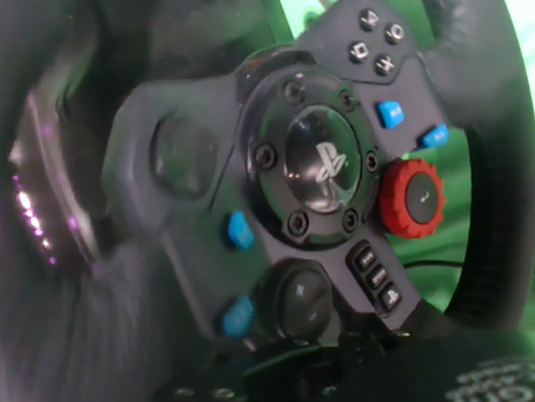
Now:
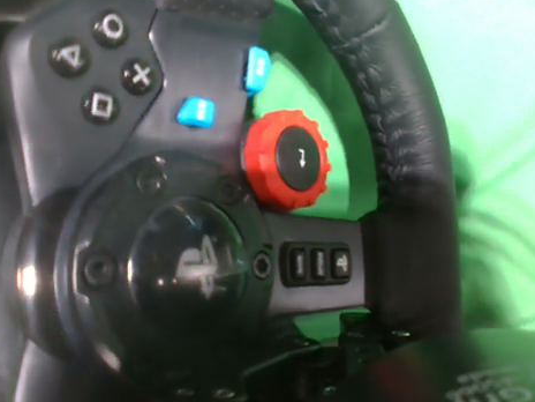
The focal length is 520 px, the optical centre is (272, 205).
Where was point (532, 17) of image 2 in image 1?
out of view
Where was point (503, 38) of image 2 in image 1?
out of view
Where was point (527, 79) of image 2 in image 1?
out of view
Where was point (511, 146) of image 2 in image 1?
out of view
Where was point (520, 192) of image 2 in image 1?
out of view
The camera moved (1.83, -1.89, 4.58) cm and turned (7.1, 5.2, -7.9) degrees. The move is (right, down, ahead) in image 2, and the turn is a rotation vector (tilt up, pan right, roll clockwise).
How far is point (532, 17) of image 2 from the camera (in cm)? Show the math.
Match in image 1: out of view, so can't triangulate
Depth ≈ 28.7 cm
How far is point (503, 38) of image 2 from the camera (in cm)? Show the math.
Match in image 1: out of view, so can't triangulate
Depth ≈ 29.0 cm
